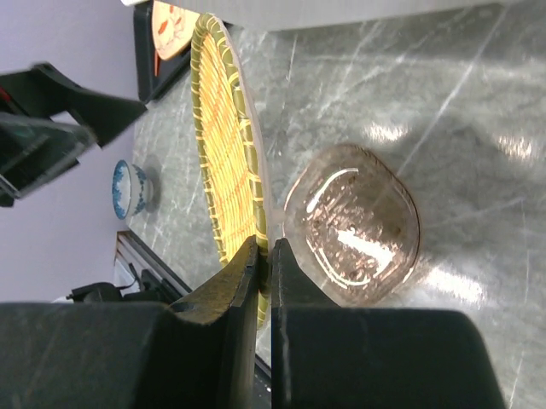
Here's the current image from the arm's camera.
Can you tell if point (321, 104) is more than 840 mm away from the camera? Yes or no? no
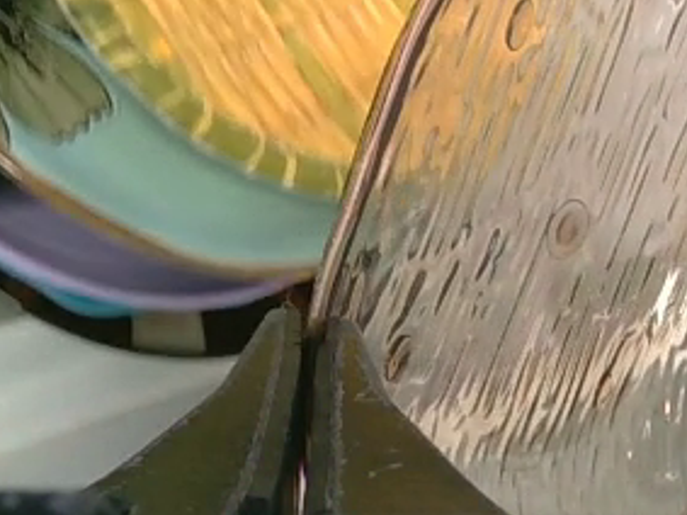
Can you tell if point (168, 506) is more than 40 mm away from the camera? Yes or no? yes
